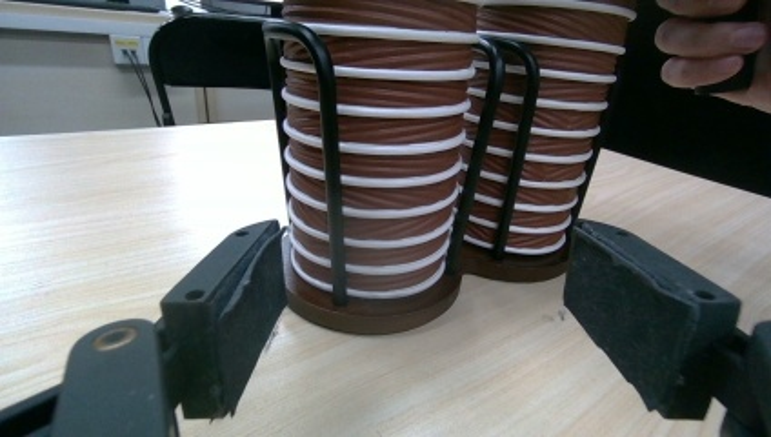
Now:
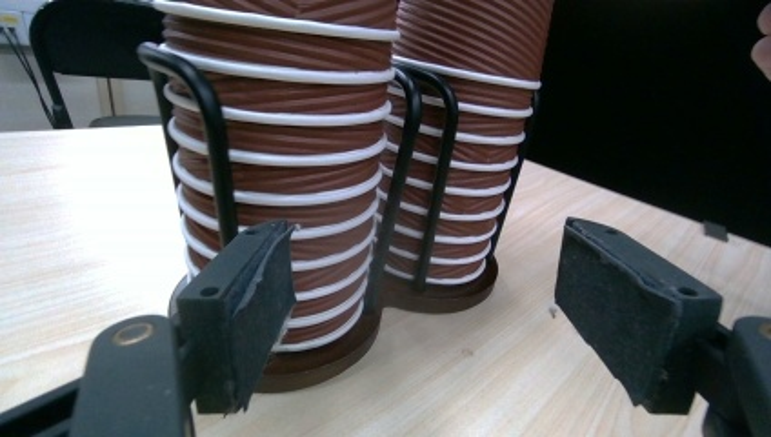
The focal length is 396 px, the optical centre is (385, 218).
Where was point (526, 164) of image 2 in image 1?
[608, 153]
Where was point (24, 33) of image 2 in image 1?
[143, 54]
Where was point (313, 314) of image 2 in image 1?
[402, 263]
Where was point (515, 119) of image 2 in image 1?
[598, 84]
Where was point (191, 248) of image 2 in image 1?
[296, 200]
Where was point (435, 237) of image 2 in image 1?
[515, 205]
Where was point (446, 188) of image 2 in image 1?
[526, 155]
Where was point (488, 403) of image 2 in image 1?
[570, 361]
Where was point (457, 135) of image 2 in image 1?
[537, 101]
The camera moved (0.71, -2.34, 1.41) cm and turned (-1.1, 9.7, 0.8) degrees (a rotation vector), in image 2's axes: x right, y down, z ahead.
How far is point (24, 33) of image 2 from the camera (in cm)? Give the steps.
Match in image 1: (143, 54)
Lens distortion: small
Without the rotation = (143, 54) rotated by (1.1, -9.7, -0.8) degrees = (33, 27)
Disparity in x = 33 − 24 = 9 px, too small to triangulate
Estimated depth ≈ 106.6 cm
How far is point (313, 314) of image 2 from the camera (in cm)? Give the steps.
Match in image 1: (402, 263)
Lens distortion: small
Without the rotation = (402, 263) rotated by (1.1, -9.7, -0.8) degrees = (335, 256)
Disparity in y = 256 − 314 = -58 px
Pixels from centre = 256 − 218 = 38 px
Depth = (focal length × move down − pixels from centre × move ahead) ÷ disparity = (396 × (-2.34) − 38 × 1.41) ÷ (-58) = (-926.64 − 53.58) ÷ (-58) = -980.22 ÷ (-58) = 16.9 cm
